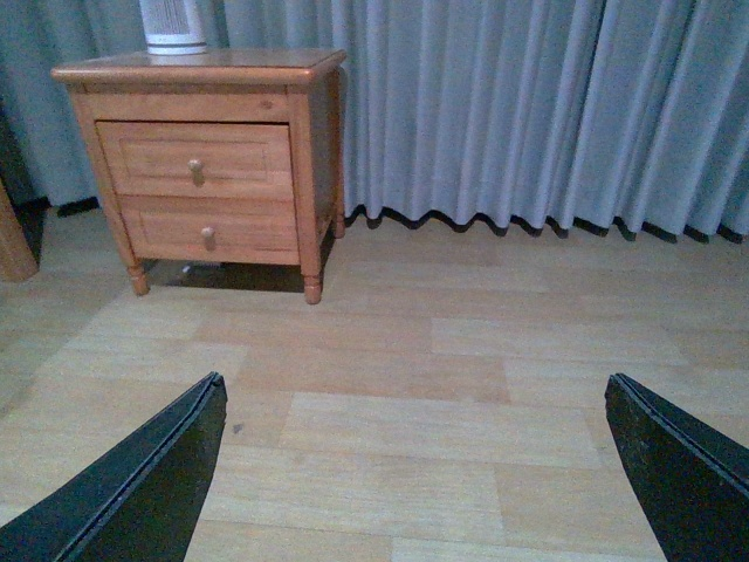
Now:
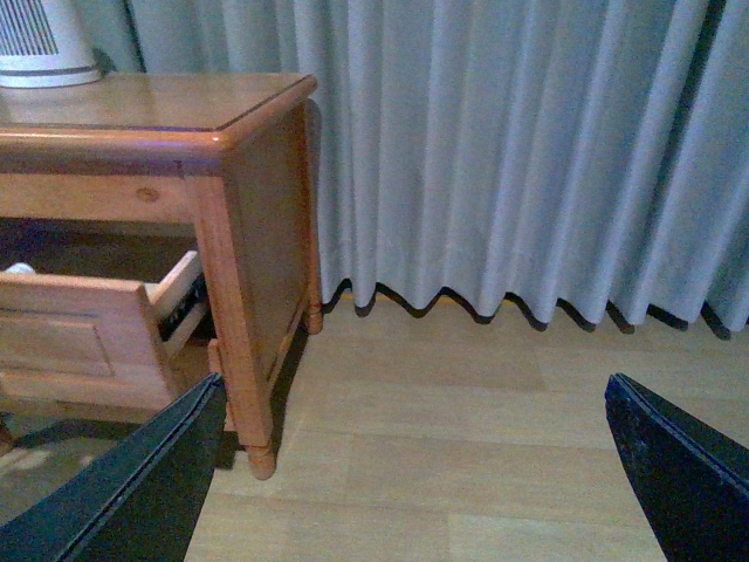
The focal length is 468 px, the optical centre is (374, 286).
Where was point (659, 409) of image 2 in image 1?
on the gripper
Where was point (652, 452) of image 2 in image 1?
on the gripper
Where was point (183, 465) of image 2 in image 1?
on the gripper
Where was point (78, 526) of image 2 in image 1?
on the gripper
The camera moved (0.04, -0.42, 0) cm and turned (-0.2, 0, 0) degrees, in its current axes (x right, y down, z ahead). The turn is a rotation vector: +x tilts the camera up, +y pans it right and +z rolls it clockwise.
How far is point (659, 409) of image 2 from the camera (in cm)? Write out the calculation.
In image 1: it moves with the camera, so can't triangulate
Estimated depth ~ 8.6 cm
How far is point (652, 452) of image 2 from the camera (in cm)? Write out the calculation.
In image 1: it moves with the camera, so can't triangulate
Estimated depth ~ 8.5 cm
